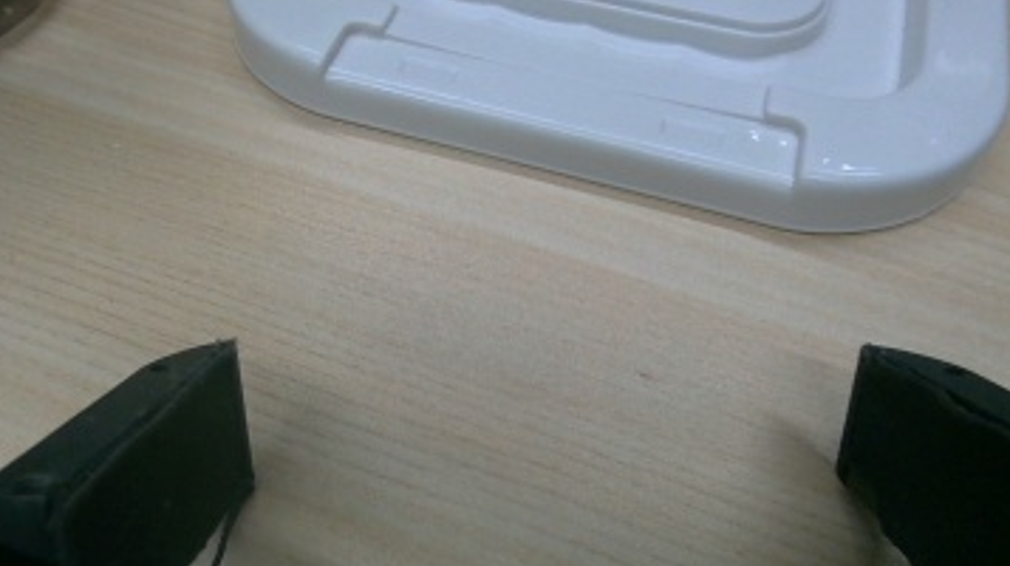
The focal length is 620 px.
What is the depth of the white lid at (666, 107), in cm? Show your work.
Physical size ≈ 13.8 cm
Edges: (306, 107), (1005, 107)
Size in pixels = 1005 - 306 = 699 px
Depth = focal length * physical size / size in pixels = 620 * 13.8 / 699 = 12.2 cm
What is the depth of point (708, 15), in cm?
12.9
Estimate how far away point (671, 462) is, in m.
0.10
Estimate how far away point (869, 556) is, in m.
0.09
